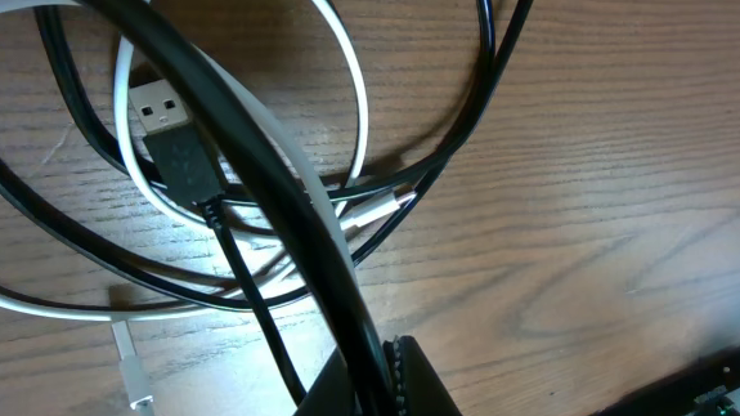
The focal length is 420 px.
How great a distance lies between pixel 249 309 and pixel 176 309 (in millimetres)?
24

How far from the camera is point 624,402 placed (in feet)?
1.22

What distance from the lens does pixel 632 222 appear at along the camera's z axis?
9.12 inches

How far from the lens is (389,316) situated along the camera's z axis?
0.19m

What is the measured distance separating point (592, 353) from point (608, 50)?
22.3 cm

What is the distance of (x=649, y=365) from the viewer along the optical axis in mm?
350

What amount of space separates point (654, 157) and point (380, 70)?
0.538ft

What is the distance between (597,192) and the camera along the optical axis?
206 mm

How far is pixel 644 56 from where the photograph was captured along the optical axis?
0.17m

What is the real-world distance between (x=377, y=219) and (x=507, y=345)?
0.455 ft

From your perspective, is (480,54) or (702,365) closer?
(480,54)

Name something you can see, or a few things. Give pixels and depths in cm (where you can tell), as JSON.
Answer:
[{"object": "black USB plug", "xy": [176, 139], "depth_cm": 11.3}, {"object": "small white plug", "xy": [135, 392], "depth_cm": 14.9}, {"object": "white cable", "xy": [360, 108]}, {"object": "looped black cable", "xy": [326, 276]}]

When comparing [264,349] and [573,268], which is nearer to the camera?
[264,349]

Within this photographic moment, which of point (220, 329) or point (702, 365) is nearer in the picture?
point (220, 329)

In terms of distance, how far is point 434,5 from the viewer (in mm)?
129

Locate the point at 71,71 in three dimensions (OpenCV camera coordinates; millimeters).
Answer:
(-72, -33, 102)

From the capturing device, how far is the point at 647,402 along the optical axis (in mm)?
378

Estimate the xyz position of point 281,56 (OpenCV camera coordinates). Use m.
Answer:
(-0.025, -0.043, 0.120)
